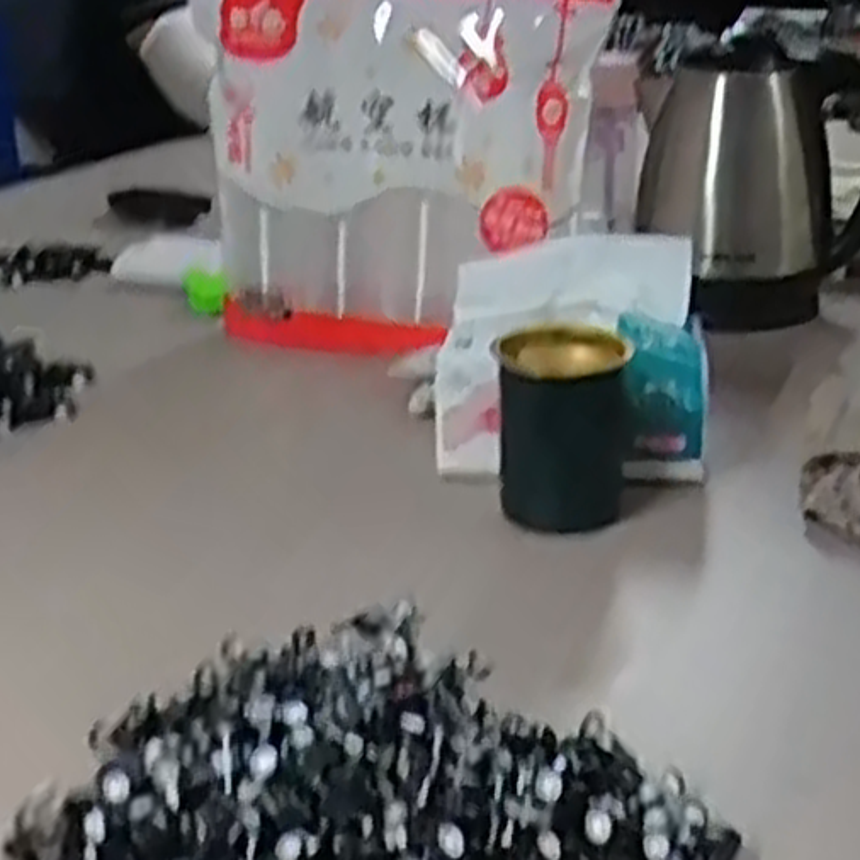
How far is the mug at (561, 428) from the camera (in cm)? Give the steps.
Edge pixels: (561, 323), (561, 533)
Real span ~ 11.9 cm
Span in the image = 533 - 323 = 210 px
Focal length ~ 1280 px
Depth = focal length * real span / span in the image = 1280 * 11.9 / 210 = 72.5 cm
